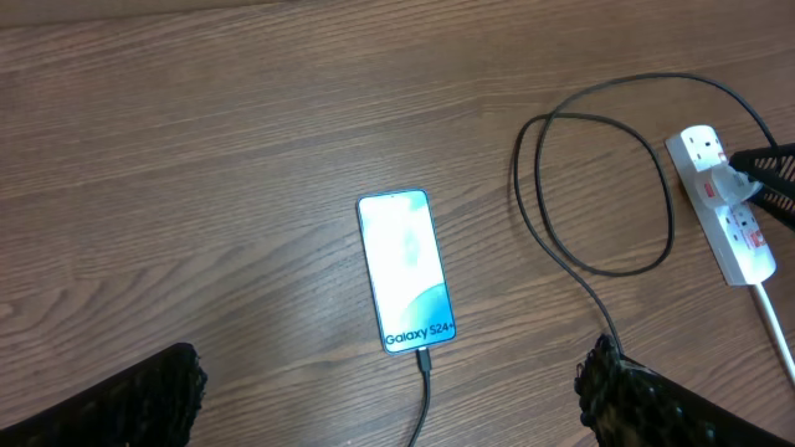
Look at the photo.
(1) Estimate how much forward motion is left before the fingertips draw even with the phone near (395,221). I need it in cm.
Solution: 30.2 cm
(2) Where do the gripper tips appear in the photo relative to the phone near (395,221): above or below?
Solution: below
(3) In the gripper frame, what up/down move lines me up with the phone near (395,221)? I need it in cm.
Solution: down by 10.8 cm
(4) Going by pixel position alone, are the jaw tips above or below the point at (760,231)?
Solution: below
